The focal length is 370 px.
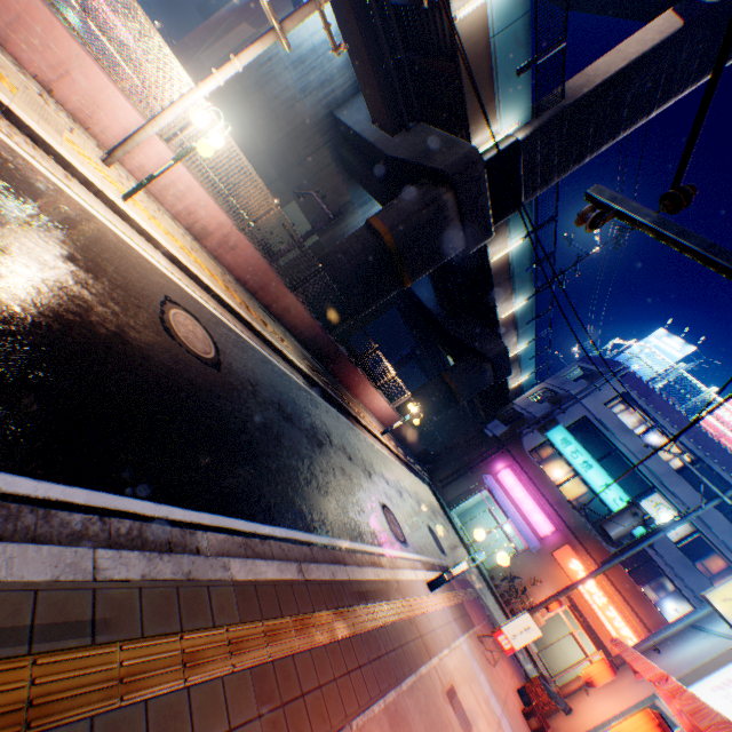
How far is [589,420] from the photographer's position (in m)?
24.9

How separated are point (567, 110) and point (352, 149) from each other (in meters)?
10.1

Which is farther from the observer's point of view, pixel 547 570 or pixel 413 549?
pixel 547 570

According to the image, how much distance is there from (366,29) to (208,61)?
10815mm

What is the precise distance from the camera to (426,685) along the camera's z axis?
5898 mm

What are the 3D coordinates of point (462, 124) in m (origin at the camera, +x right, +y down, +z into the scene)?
(3.47, -8.70, 13.16)

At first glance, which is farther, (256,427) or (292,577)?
(256,427)

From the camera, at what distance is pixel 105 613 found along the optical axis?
238 centimetres

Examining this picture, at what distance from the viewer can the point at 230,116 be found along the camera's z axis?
1708 centimetres

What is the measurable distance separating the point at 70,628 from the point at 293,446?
541cm

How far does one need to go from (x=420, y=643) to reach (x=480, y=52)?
51.7 feet

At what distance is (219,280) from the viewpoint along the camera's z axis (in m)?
9.16

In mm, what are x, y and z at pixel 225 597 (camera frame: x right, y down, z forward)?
(-1277, 2111, 3336)

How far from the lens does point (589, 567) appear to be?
21.4 meters

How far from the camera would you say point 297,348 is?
504 inches

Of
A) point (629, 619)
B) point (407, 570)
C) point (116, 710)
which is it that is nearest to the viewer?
point (116, 710)

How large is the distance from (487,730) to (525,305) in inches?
805

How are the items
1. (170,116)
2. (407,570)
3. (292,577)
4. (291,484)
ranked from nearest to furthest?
(292,577) → (291,484) → (170,116) → (407,570)

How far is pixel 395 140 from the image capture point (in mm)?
15398

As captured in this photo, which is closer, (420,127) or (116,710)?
(116,710)

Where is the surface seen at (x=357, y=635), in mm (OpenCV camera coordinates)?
(-116, 3648, 4957)

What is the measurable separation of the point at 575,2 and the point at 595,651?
123 ft

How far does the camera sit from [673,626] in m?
11.4
